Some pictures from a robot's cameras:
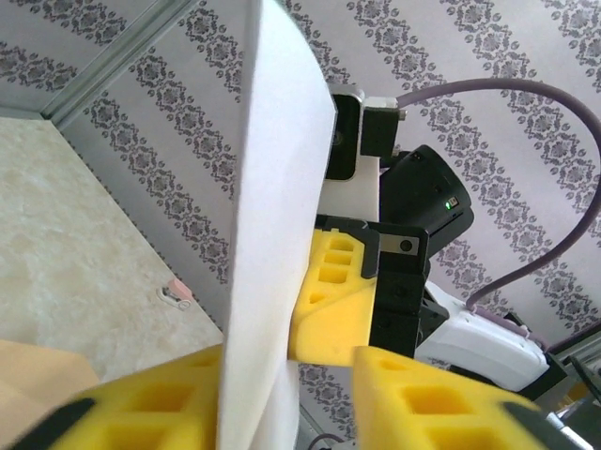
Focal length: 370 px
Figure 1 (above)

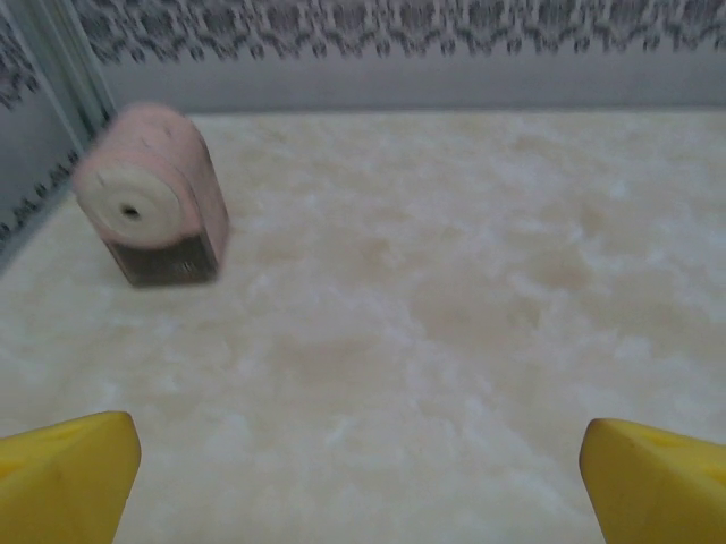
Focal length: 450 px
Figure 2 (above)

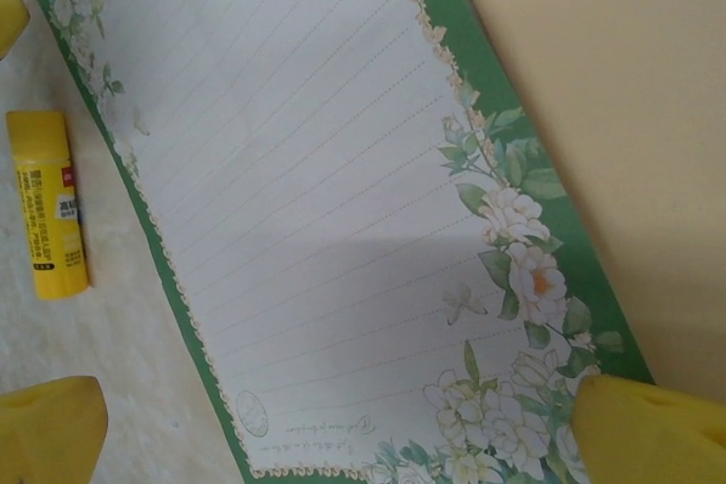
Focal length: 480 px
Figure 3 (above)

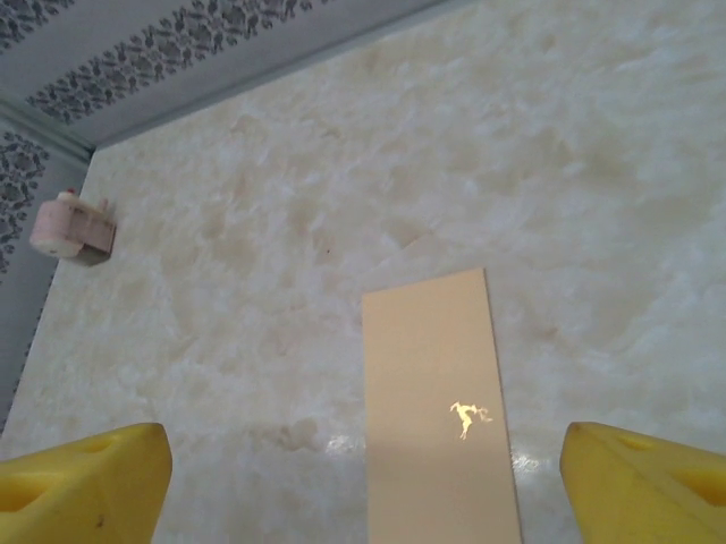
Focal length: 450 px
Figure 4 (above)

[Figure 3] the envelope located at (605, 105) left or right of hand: right
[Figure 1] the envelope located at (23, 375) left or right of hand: left
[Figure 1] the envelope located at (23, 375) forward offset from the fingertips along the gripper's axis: 205 millimetres
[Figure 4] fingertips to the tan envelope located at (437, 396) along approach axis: 191 millimetres
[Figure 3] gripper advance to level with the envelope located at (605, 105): 25 millimetres
